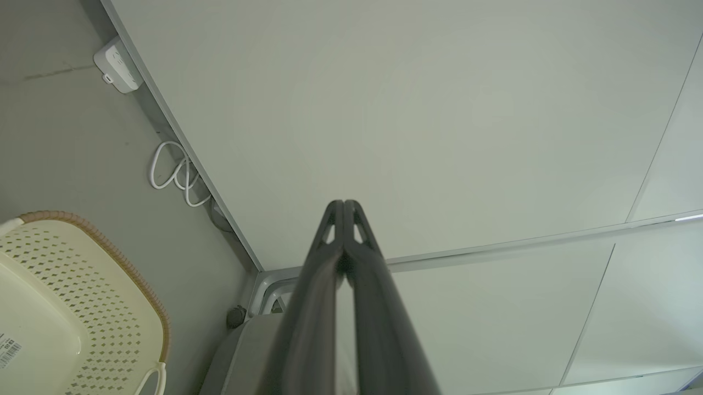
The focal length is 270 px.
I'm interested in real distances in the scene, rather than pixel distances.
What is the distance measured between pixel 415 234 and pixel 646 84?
65.0 cm

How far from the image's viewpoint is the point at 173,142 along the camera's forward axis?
707 millimetres

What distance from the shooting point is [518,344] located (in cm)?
113.4

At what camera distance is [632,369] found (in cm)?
124.2

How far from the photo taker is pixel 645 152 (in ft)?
2.13

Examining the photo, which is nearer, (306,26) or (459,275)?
(306,26)

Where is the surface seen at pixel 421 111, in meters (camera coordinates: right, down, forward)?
(0.162, -0.178, 0.609)

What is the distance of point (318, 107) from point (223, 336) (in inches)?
27.67

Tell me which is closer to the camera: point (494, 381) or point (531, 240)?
point (531, 240)

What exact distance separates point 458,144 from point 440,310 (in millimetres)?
692

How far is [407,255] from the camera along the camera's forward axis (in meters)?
0.87

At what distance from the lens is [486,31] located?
521mm

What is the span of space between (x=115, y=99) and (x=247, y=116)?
28.1 cm

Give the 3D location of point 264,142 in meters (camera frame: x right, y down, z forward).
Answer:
(-0.209, -0.113, 0.657)

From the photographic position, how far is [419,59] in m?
0.55

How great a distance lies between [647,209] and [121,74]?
1.40m

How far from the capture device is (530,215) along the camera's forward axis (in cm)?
76.7

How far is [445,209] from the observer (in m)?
0.76

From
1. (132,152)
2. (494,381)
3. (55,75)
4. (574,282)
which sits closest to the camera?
(55,75)

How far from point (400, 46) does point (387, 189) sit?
34.5 cm

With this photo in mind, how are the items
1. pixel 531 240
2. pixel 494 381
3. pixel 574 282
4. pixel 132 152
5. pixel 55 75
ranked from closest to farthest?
pixel 55 75 < pixel 132 152 < pixel 531 240 < pixel 574 282 < pixel 494 381

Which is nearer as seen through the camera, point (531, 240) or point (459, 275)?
point (531, 240)

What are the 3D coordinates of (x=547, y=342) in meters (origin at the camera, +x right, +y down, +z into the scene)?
(0.857, 0.665, 1.124)
